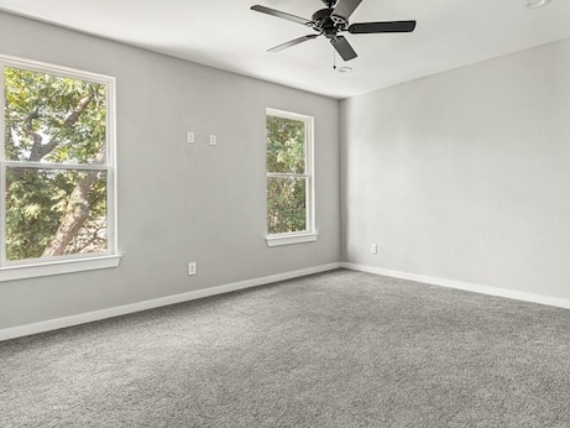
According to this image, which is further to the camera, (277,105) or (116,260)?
(277,105)

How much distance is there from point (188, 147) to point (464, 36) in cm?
302

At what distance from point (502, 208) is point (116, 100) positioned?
418 cm

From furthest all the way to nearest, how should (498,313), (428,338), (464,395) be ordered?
(498,313)
(428,338)
(464,395)

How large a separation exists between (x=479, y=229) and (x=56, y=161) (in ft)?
14.4

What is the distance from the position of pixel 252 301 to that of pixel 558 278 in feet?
10.3

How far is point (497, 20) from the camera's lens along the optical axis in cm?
316

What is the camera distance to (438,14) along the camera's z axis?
3.06m

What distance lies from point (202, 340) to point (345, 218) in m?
3.37

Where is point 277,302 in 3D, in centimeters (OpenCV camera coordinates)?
(-7, 94, 410)

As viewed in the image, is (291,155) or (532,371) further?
(291,155)

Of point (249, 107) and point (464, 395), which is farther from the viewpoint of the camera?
point (249, 107)

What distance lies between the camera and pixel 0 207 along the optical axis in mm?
3205

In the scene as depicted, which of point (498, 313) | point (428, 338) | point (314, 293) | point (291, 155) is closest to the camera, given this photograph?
point (428, 338)

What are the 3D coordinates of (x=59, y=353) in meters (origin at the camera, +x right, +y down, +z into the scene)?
(-1.64, 1.02, 2.93)

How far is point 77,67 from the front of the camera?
355 centimetres

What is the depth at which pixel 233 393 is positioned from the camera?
7.35 feet

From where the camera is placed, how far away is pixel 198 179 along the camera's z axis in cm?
435

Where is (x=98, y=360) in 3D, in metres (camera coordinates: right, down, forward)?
(-1.30, 1.02, 2.78)

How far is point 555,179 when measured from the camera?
12.0ft

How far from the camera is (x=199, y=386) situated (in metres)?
2.34

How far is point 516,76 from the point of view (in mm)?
3888

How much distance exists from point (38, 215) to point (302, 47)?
287cm
